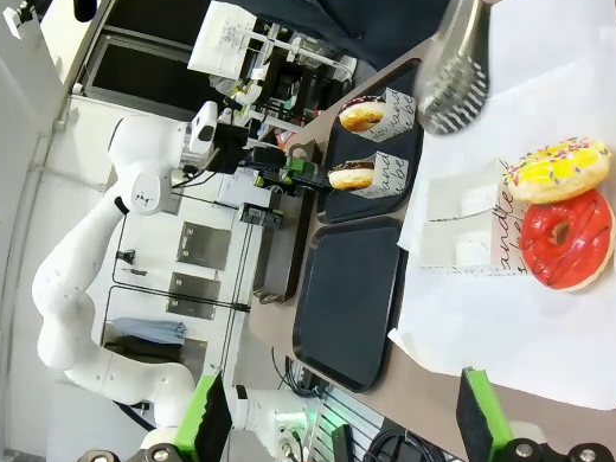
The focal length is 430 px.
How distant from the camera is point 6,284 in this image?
130.29 inches

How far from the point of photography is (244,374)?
12.106 ft

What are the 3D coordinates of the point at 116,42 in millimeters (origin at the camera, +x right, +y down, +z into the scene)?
(-2033, -2013, 3938)

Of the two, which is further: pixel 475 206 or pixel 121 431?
pixel 121 431

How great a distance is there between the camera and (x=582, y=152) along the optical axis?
0.907ft

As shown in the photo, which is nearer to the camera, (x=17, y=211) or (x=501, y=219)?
(x=501, y=219)

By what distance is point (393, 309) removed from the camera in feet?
1.872

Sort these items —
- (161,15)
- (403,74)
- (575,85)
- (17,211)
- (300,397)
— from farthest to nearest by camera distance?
(161,15) → (17,211) → (300,397) → (403,74) → (575,85)

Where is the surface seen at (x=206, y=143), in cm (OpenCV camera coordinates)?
(-16.9, -14.5, 69.2)

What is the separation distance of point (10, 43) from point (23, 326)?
2.581 meters

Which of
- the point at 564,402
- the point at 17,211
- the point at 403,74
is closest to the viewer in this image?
the point at 564,402

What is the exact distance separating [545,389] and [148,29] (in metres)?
4.783

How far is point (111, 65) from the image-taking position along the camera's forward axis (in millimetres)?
3940

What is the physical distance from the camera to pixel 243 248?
159.53 inches

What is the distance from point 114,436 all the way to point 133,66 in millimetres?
3700

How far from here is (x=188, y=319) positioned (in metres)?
3.852

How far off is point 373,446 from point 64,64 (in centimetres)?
418.8

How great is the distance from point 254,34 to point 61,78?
2322 mm

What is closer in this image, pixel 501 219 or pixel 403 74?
pixel 501 219

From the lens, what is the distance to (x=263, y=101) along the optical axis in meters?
2.738

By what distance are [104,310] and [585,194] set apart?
3994 mm

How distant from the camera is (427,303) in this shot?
0.475 meters

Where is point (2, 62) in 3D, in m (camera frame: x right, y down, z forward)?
(-2.400, -1.353, 2.575)
